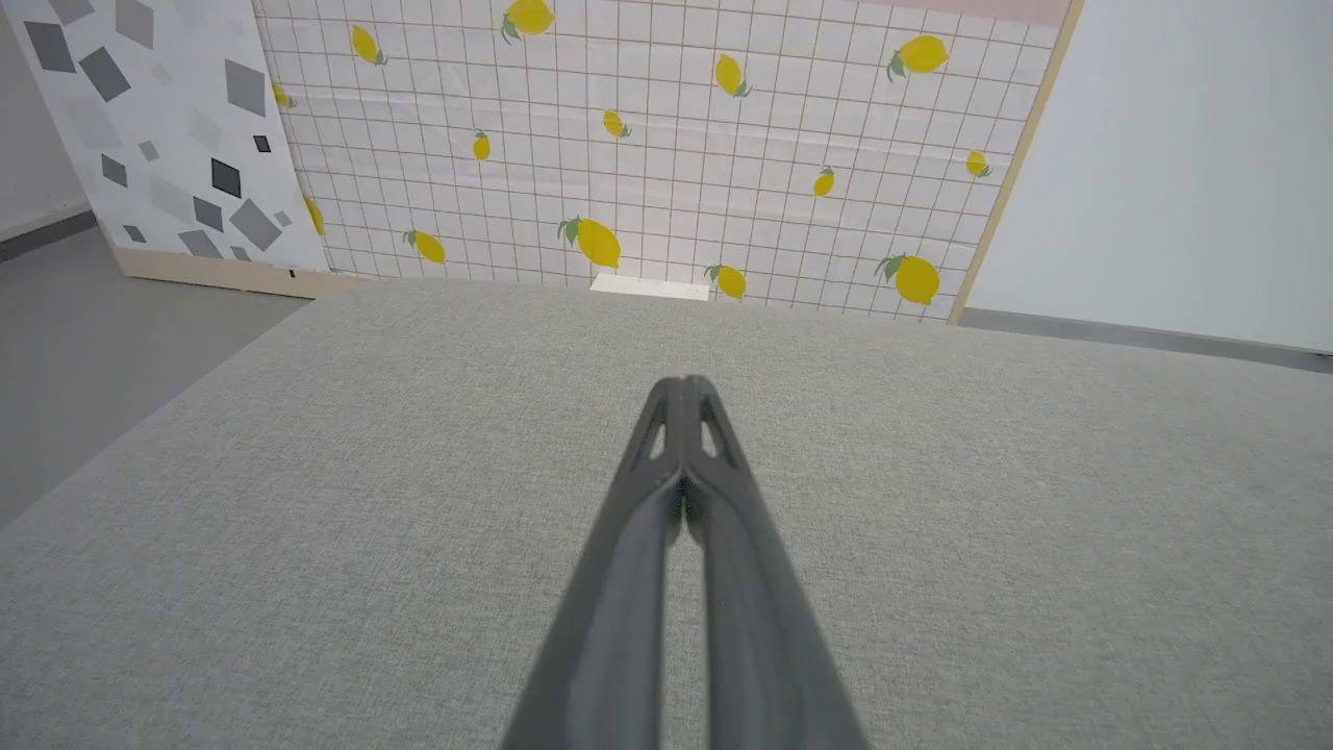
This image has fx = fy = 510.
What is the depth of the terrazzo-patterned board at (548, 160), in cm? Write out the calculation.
Physical span ≈ 126.6 cm
Edge pixels: (296, 160), (1011, 160)
Apparent span = 1011 - 296 = 715 px
Depth = focal length · physical span / apparent span = 510 · 126.6 / 715 = 90.3 cm
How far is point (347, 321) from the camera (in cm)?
40.8
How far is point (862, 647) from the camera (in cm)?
19.8
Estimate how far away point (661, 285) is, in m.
0.973
